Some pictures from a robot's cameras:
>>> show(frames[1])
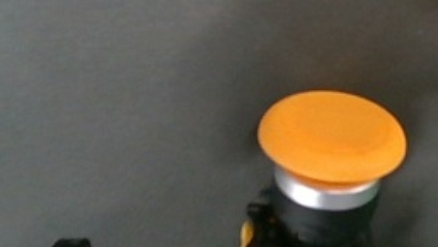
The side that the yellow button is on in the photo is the right.
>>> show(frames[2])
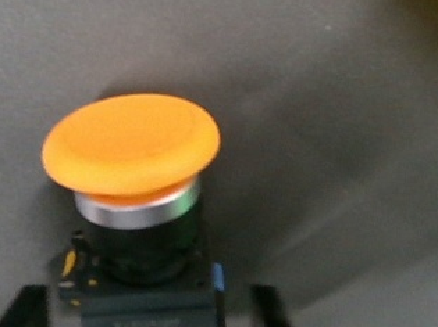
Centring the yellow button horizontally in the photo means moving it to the right.
